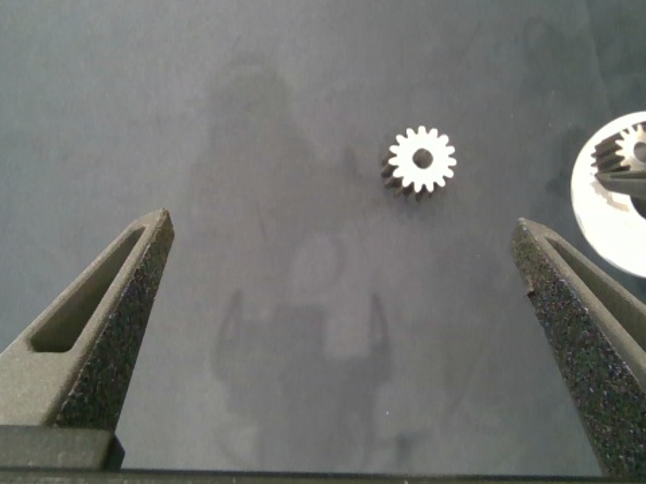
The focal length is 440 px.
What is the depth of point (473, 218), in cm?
34.9
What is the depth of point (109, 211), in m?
0.34
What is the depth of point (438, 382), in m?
0.33
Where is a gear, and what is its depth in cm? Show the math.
Pixel: (417, 170)
Edges: (388, 154), (452, 170)
Size in the image = sqrt((452 - 388)^2 + (170 - 154)^2) = 66 px
Physical size ≈ 4.8 cm
Depth = focal length * physical size / size in the image = 440 * 4.8 / 66 = 32.0 cm
